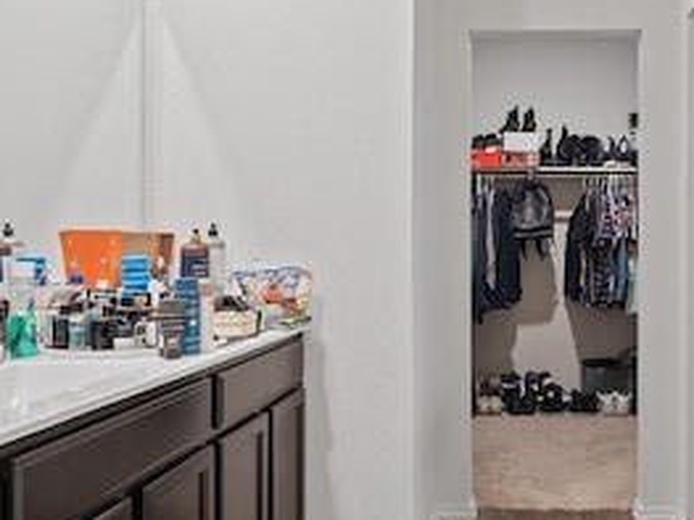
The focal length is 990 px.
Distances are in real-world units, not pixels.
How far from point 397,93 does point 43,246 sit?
3.95 ft

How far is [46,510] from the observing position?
166 cm

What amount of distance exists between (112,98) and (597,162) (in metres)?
3.51

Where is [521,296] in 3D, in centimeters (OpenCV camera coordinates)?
(113, 24, 628)

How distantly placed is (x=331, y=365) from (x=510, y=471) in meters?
1.80

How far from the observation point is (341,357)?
3391 millimetres

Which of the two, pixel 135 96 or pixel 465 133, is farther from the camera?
pixel 465 133

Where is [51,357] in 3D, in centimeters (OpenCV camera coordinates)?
(-70, 23, 252)

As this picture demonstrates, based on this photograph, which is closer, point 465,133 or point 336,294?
point 336,294

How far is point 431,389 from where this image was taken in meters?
3.90

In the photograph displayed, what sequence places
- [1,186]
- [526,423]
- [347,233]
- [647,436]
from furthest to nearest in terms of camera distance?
[526,423]
[647,436]
[347,233]
[1,186]

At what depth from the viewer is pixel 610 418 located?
5.89 m

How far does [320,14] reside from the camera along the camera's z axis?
336cm

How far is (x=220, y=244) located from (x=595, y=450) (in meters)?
2.71

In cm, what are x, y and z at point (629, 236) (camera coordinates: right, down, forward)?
(171, -14, 580)

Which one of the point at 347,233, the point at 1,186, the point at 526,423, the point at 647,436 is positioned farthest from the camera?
the point at 526,423

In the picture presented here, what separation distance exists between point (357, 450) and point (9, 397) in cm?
137

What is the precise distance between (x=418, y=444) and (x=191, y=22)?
164 centimetres

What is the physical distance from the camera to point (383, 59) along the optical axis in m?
3.33

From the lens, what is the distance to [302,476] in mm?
3336

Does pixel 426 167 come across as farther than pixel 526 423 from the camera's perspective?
No

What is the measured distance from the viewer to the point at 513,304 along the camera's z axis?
6.31 m

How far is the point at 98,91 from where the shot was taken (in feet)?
10.4
